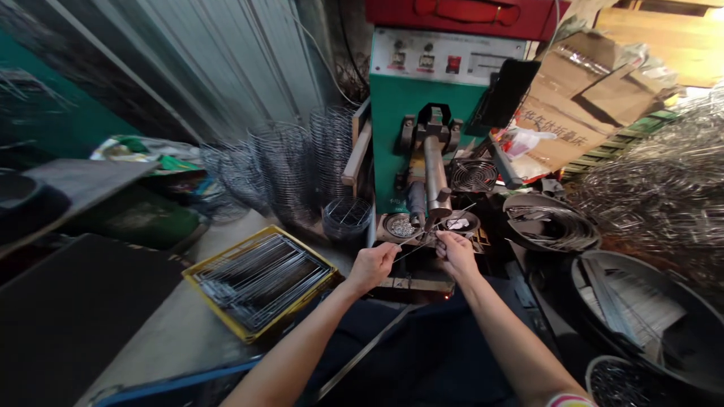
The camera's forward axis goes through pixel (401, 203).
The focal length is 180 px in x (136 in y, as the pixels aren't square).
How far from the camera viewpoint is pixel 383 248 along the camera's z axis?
33.1 cm

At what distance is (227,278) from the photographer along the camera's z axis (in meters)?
0.802

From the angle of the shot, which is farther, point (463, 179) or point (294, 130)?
point (294, 130)

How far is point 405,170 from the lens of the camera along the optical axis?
674 mm

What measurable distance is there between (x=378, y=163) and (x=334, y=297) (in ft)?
1.779

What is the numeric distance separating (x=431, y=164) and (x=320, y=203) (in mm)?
871

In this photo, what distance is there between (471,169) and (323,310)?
605 mm

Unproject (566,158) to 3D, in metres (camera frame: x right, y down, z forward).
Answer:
(0.868, -0.312, 0.932)

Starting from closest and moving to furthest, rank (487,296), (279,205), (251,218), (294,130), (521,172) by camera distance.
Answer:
(487,296) < (294,130) < (521,172) < (279,205) < (251,218)

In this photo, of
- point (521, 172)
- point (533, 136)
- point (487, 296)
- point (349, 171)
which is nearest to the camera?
point (487, 296)

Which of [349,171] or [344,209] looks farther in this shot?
[344,209]

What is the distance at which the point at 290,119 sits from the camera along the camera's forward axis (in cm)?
111.6

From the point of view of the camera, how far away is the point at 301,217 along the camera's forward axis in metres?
1.020

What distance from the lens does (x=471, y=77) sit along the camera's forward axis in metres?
0.403

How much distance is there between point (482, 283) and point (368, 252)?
220 millimetres

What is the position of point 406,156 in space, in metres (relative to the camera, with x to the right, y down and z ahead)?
(0.019, -0.220, 0.626)

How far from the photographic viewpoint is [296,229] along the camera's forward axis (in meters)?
1.147

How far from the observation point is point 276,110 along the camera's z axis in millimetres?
1077

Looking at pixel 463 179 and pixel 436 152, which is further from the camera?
pixel 463 179

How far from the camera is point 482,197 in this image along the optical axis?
0.972 metres

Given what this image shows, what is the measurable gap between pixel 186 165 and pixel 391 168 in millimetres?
1404

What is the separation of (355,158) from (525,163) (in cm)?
82.5

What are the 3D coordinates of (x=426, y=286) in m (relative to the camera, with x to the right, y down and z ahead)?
(0.115, 0.514, 0.824)
